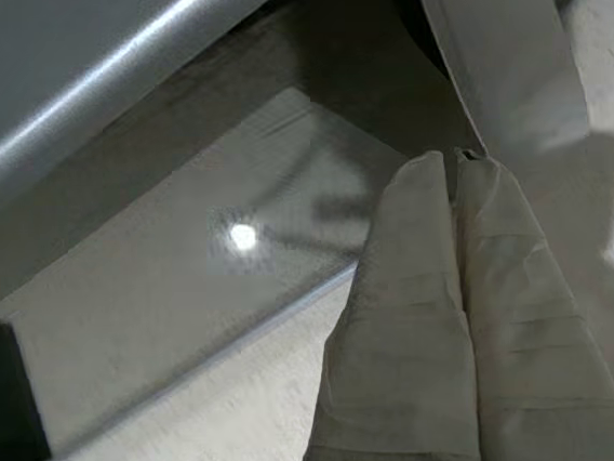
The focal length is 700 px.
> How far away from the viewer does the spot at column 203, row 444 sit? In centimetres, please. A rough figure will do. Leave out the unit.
42
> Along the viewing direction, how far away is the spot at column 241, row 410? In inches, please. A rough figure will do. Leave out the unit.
16
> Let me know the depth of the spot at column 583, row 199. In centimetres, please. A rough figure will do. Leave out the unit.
34
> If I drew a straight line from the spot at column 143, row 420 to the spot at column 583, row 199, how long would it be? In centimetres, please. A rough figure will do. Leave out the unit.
29
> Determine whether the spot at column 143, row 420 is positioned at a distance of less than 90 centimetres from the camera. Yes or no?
Yes
